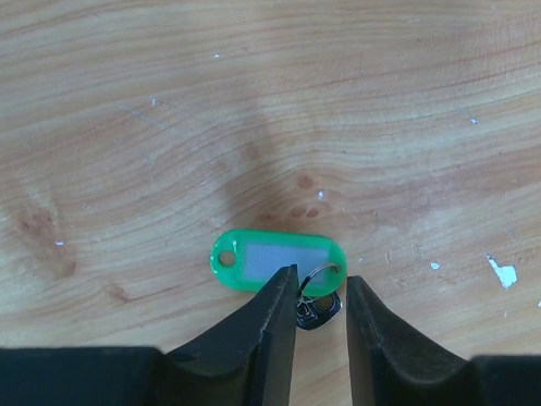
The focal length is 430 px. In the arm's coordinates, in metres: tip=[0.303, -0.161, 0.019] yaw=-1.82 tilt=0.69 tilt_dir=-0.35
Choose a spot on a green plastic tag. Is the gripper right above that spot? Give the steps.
Green plastic tag: at (247, 257)
Going straight down, the gripper lands at: (318, 280)
Gap right in the picture ≈ -0.025 m
Gap up in the picture ≈ 0.008 m
Picture right, in the arm's axes = (cos(yaw), sin(yaw)) = (cos(-1.82), sin(-1.82)) = (-0.247, -0.969)
Picture up, in the arm's axes = (-sin(yaw), cos(yaw)) = (0.969, -0.247)
Move = gap right × picture right + gap up × picture up = -0.025 × (-0.247, -0.969) + 0.008 × (0.969, -0.247) = (0.014, 0.022) m
Goal = tip + move = (0.303, -0.161) + (0.014, 0.022) = (0.317, -0.139) m
Length of the move = √(0.014² + 0.022²) = 0.026 m
Lined up (within 0.02 m)? 0.026 ≥ 0.02, so no
